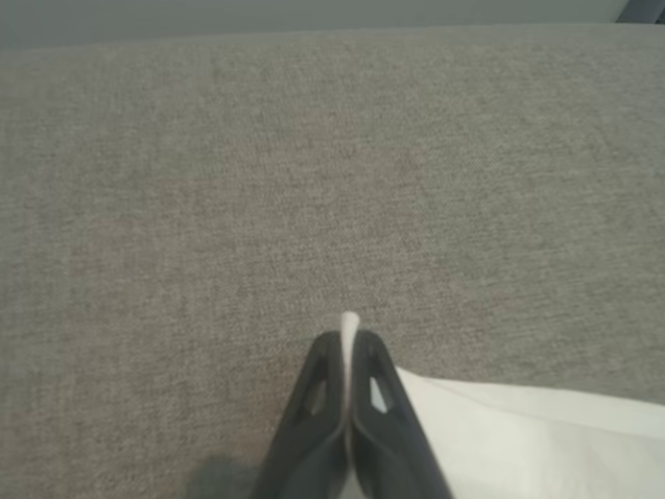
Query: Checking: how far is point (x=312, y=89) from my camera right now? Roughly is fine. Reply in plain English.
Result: Estimated at 16 cm.
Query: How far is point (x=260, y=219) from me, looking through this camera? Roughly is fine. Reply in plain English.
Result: Looks like 13 cm.
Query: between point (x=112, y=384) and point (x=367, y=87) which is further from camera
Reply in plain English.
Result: It would be point (x=367, y=87).
